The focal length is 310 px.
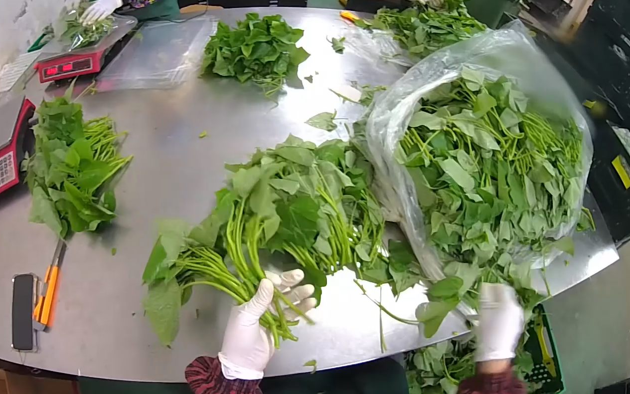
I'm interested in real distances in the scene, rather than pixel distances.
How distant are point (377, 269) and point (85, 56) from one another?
42.48 inches

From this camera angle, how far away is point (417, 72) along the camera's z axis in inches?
22.56

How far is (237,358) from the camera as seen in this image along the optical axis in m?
0.31

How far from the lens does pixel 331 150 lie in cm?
58.6

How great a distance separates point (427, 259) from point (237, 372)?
40.3 cm

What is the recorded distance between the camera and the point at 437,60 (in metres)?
0.57

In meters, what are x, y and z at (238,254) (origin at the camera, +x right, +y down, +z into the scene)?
(-0.091, 0.067, 0.352)

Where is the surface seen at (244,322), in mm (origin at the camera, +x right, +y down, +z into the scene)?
(-81, 142, 319)

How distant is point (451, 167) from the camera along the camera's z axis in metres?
0.50

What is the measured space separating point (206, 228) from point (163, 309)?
0.394 feet

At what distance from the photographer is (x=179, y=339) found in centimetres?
43.7

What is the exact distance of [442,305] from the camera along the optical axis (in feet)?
1.68

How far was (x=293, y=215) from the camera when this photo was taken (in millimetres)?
479

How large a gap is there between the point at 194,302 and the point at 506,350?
475 millimetres

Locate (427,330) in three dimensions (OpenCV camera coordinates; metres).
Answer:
(0.198, 0.231, 0.472)

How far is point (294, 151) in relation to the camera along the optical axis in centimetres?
50.7

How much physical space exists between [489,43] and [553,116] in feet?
0.79
